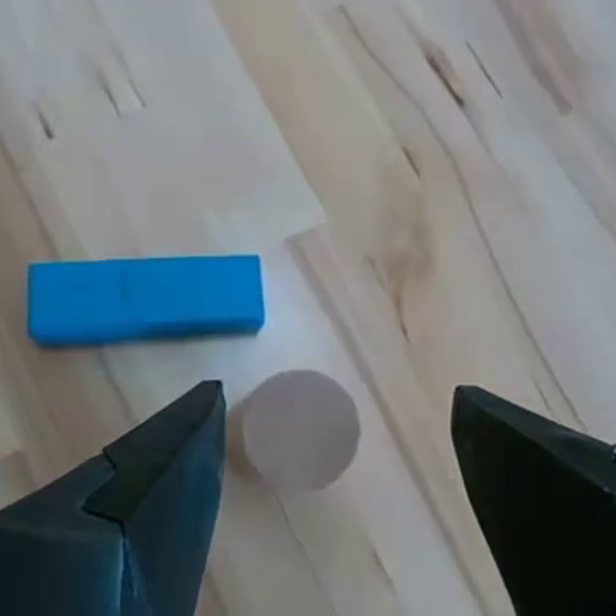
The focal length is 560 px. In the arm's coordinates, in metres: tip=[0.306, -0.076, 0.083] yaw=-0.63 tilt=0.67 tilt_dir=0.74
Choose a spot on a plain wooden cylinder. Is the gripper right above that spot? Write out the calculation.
Plain wooden cylinder: pixel (296, 418)
Going straight down, the gripper lands at: (312, 421)
Offset right in the picture ~ -0.004 m
Offset up in the picture ~ 0.001 m
Picture right, in the arm's axes = (cos(yaw), sin(yaw)) = (cos(-0.63), sin(-0.63)) = (0.808, -0.589)
Picture up, in the arm's axes = (-sin(yaw), cos(yaw)) = (0.589, 0.808)
Move = offset right * picture right + offset up * picture up = -0.004 * (0.808, -0.589) + 0.001 * (0.589, 0.808) = (-0.003, 0.003) m
Target = tip + move = (0.306, -0.076) + (-0.003, 0.003) = (0.303, -0.073) m
Distance to move = sqrt((-0.003)**2 + 0.003**2) = 0.004 m
Lined up (within 0.02 m)? 0.004 < 0.02, so yes
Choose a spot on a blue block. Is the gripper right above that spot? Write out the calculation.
Blue block: pixel (118, 300)
Going straight down, the gripper lands at: (312, 421)
Offset right in the picture ~ -0.057 m
Offset up in the picture ~ 0.043 m
Picture right, in the arm's axes = (cos(yaw), sin(yaw)) = (cos(-0.63), sin(-0.63)) = (0.808, -0.589)
Picture up, in the arm's axes = (-sin(yaw), cos(yaw)) = (0.589, 0.808)
Move = offset right * picture right + offset up * picture up = -0.057 * (0.808, -0.589) + 0.043 * (0.589, 0.808) = (-0.021, 0.068) m
Target = tip + move = (0.306, -0.076) + (-0.021, 0.068) = (0.285, -0.008) m
Distance to move = sqrt((-0.021)**2 + 0.068**2) = 0.071 m
Lined up (within 0.02 m)? 0.071 >= 0.02, so no
